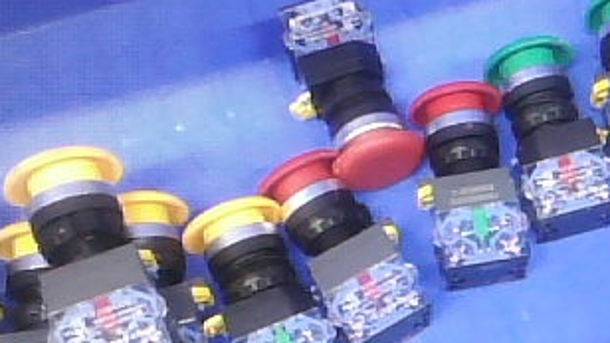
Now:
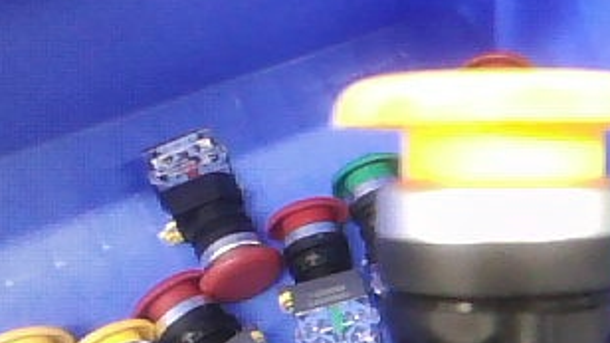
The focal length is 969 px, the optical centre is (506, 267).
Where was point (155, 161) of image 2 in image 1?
[292, 22]
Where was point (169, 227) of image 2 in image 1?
[302, 98]
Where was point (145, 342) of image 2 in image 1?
[269, 224]
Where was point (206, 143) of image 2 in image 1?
[350, 7]
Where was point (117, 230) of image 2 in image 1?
[244, 98]
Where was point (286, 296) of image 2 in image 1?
[425, 190]
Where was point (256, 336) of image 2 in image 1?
[390, 231]
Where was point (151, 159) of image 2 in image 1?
[289, 19]
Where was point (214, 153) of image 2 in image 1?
[358, 19]
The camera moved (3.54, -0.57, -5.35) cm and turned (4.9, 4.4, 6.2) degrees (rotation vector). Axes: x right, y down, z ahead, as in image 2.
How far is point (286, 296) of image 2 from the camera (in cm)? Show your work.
Match in image 1: (425, 190)
Lens distortion: small
Corrected for the turn = (425, 190) rotated by (-4.9, -4.4, -6.2) degrees = (346, 286)
Disparity in x = 346 - 286 = 60 px
Pixels from centre = 346 - 506 = -160 px
Depth = (focal length × move right - pixels from centre × move ahead) / disparity = (969 × 3.54 - (-160) × (-5.35)) / 60 = (3430.26 - 856) / 60 = 2574.26 / 60 = 42.9 cm
